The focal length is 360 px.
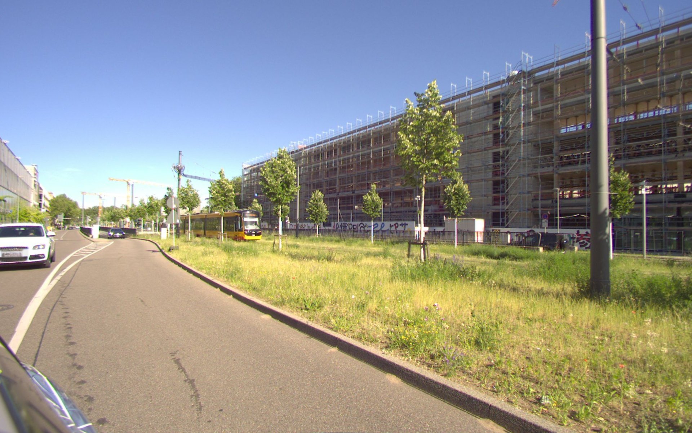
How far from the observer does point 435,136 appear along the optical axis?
11.8 m

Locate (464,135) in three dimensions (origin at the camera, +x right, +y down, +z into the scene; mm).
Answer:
(4002, -2515, 11635)

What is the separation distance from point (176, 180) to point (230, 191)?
16.6 m

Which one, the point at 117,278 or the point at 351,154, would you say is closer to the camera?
the point at 117,278

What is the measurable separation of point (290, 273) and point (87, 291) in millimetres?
5039

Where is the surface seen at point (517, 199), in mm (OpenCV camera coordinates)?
(22132, -1915, 45070)

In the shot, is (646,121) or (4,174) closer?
(646,121)

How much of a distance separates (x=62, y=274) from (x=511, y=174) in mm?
44263

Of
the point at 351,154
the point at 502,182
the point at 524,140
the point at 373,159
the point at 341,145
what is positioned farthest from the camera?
the point at 341,145

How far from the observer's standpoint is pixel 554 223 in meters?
41.1

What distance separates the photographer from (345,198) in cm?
7303

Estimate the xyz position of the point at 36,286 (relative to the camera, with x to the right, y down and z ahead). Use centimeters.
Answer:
(-797, 181, 942)

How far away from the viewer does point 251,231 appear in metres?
38.5

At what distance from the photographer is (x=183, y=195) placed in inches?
1420

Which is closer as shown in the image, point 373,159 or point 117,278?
point 117,278

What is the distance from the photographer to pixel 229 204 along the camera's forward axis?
27659 mm

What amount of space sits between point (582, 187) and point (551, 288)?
1669 inches

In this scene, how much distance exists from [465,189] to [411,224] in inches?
871

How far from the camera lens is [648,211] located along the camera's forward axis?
34656 millimetres

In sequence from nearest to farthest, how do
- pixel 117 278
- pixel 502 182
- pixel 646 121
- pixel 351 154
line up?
pixel 117 278, pixel 646 121, pixel 502 182, pixel 351 154

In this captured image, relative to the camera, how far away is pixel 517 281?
9875 mm

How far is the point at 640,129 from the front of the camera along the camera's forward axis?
120 ft

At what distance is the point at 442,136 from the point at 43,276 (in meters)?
13.2
